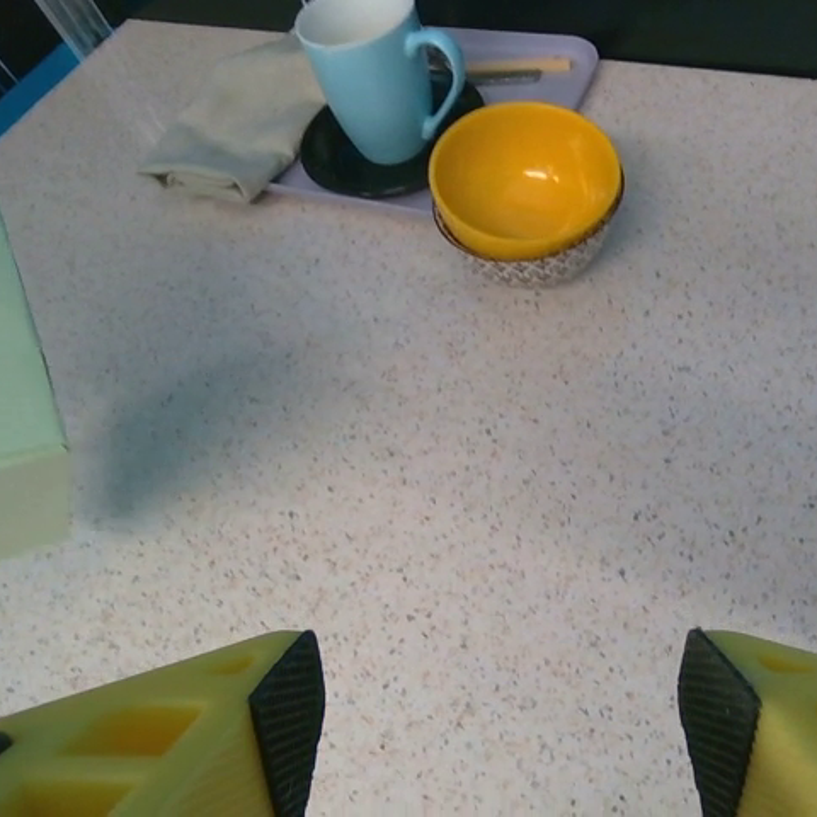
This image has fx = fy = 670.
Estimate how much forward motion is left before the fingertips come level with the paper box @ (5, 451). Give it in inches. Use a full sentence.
Counting only the direction the gripper points, the paper box @ (5, 451) is ahead of the jaw tips by 6.1 inches.
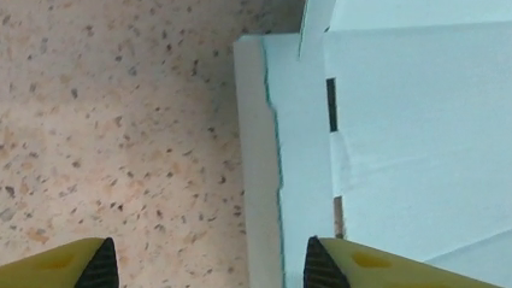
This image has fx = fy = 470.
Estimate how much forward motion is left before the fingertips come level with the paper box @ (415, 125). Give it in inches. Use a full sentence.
Counting only the direction the gripper points, the paper box @ (415, 125) is ahead of the jaw tips by 4.0 inches.
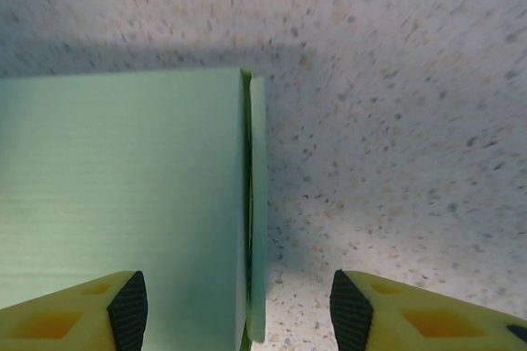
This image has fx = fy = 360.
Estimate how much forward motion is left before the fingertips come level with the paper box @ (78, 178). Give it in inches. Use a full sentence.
Counting only the direction the gripper points, the paper box @ (78, 178) is ahead of the jaw tips by 2.0 inches.
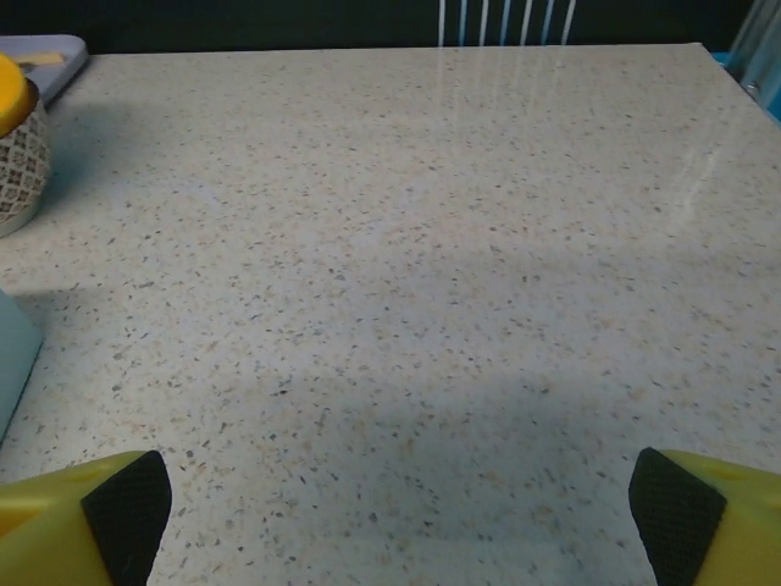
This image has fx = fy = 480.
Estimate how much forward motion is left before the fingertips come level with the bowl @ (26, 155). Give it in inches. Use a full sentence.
Counting only the direction the gripper points, the bowl @ (26, 155) is ahead of the jaw tips by 7.3 inches.
